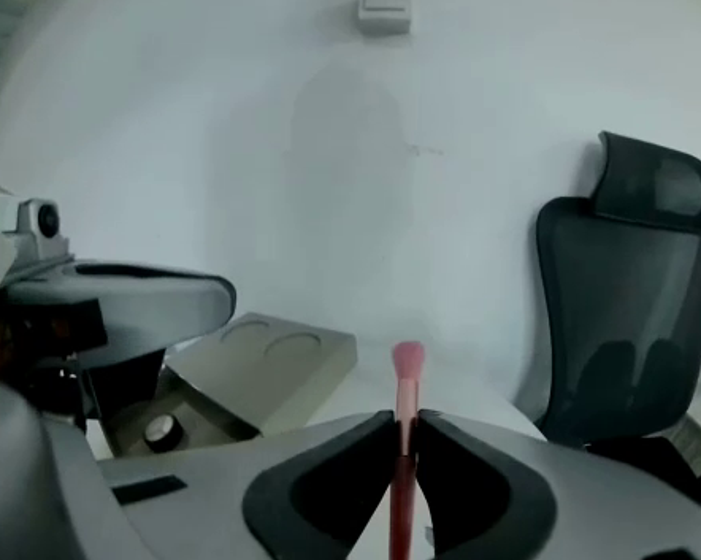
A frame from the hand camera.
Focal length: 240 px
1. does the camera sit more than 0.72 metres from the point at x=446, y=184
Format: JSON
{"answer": false}
